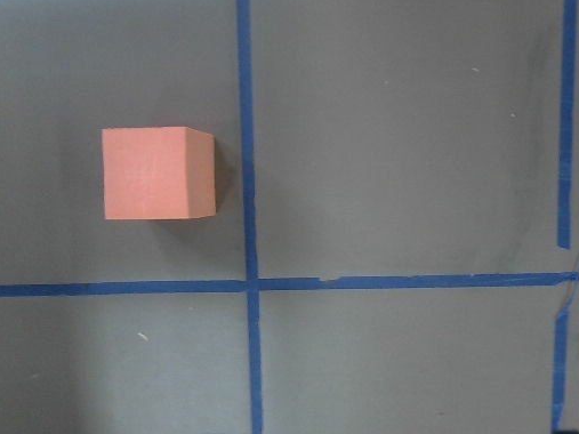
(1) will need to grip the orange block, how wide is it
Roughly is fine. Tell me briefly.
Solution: A grasp on the orange block requires a jaw opening of about 0.08 metres.
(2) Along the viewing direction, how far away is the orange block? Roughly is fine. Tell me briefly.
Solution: In camera coordinates, the orange block has a depth of 0.36 metres.
